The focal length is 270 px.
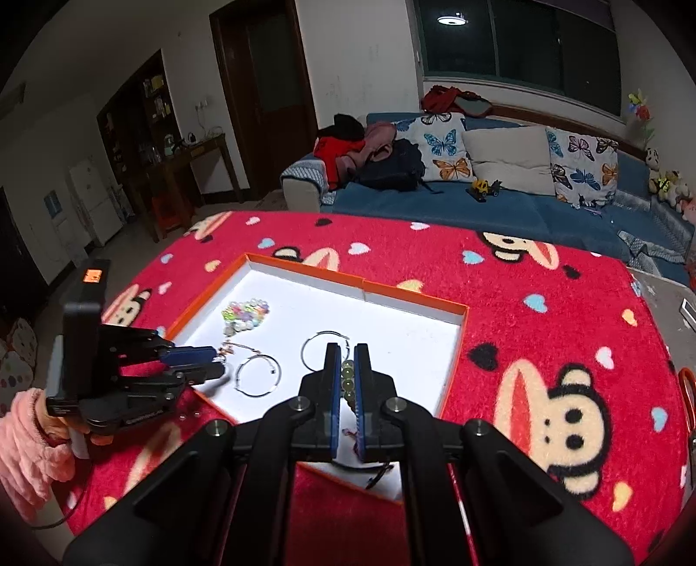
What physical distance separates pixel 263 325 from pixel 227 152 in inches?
100.24

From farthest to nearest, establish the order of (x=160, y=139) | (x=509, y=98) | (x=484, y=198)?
(x=160, y=139), (x=509, y=98), (x=484, y=198)

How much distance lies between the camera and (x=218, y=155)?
7.336 ft

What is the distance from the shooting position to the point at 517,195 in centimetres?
119.0

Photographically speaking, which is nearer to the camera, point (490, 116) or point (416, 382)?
point (416, 382)

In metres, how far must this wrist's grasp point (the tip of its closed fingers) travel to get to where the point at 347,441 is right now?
0.109

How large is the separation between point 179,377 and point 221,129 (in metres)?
2.641

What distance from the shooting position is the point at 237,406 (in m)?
0.221

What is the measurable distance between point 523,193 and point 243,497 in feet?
5.333

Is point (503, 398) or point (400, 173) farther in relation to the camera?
point (400, 173)

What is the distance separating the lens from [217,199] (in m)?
2.632

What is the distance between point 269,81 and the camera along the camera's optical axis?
1793 mm

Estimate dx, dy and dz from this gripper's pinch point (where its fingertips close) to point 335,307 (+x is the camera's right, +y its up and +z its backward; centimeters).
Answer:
(-1.7, 1.0, -17.2)

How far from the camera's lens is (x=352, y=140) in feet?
4.375

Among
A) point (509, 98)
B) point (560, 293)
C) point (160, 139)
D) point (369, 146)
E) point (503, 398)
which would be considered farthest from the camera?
point (160, 139)

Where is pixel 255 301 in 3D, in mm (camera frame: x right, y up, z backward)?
(-116, -22, -315)

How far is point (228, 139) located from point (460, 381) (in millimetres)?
2692

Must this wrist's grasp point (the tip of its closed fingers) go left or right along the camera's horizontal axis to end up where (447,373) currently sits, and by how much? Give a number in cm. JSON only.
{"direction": "right", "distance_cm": 8.8}

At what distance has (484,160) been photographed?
1.322 meters

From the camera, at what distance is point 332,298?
312 mm

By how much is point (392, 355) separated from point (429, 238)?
0.209 m

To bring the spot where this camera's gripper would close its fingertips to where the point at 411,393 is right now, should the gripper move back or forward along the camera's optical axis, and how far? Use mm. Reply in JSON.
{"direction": "forward", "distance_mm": 85}

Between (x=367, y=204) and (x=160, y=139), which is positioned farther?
(x=160, y=139)

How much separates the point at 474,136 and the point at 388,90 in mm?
700

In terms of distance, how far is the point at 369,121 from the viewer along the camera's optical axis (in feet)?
5.030

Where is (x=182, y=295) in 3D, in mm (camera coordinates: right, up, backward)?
(-263, -19, -363)

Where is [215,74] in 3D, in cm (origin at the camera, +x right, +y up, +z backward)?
(-120.5, 188.3, -161.7)
